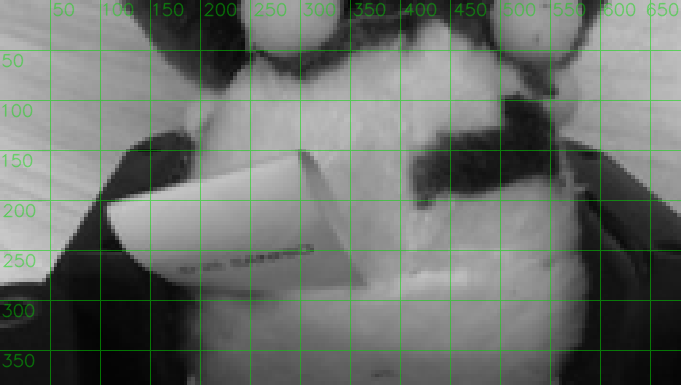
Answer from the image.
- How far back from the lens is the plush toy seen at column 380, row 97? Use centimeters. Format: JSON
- {"value_cm": 6.5}
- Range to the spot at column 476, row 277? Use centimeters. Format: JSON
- {"value_cm": 6.6}
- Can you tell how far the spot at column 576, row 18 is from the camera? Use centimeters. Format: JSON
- {"value_cm": 6.9}
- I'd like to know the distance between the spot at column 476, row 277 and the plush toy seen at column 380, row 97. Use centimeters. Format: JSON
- {"value_cm": 1.8}
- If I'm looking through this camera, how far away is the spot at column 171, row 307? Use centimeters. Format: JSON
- {"value_cm": 7.8}
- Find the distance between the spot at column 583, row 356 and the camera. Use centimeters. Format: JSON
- {"value_cm": 8.3}
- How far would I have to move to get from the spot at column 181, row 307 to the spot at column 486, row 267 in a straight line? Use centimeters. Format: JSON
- {"value_cm": 3.3}
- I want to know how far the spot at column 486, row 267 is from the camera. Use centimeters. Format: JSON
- {"value_cm": 6.6}
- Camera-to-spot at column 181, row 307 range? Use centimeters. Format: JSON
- {"value_cm": 7.8}
